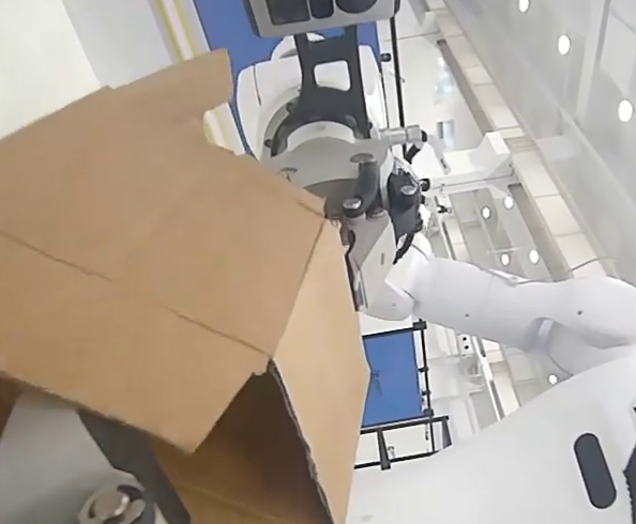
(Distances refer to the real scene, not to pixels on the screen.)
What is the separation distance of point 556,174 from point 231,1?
482.4 cm

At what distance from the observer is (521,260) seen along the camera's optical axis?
6196 millimetres

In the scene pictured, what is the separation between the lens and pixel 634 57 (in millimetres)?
5090

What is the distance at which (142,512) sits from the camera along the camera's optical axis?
0.251 feet

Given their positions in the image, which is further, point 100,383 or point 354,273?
point 354,273

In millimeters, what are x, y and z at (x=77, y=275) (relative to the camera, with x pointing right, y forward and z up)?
(-49, 115, -3)

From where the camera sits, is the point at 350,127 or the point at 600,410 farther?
the point at 600,410

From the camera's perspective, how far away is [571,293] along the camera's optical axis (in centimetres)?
58.1

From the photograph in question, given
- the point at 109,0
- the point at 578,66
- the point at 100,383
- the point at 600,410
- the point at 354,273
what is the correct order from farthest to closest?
the point at 578,66 → the point at 109,0 → the point at 600,410 → the point at 354,273 → the point at 100,383

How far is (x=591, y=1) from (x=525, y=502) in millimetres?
6506

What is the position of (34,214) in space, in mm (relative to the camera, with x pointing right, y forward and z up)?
(-60, 123, 10)

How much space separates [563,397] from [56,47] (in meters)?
0.619

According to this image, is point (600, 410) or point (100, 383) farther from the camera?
point (600, 410)

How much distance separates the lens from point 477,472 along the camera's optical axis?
0.453 m

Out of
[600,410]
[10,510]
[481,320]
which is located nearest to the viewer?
[10,510]

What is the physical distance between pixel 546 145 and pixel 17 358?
727.0cm

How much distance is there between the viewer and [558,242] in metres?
5.888

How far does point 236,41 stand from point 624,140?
14.236 ft

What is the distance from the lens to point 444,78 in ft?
23.235

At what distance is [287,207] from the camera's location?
0.165 m

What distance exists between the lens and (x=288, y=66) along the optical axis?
1.223 feet

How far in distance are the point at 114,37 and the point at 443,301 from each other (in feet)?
7.079

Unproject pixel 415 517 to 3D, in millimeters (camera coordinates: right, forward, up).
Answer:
(90, 450, -242)
